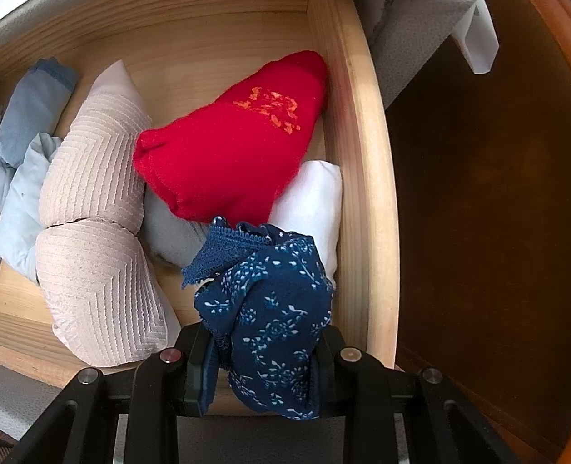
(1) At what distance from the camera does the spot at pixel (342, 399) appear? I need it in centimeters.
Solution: It's about 6.8cm away.
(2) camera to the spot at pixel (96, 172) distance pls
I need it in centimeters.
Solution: About 10.7cm from the camera.
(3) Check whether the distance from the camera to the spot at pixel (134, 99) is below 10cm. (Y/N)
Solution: N
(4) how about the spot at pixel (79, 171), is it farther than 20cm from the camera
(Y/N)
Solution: N
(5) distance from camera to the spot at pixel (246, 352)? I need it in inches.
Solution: 3.1in from the camera.
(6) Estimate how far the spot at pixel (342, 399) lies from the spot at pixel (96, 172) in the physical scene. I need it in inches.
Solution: About 5.3in.
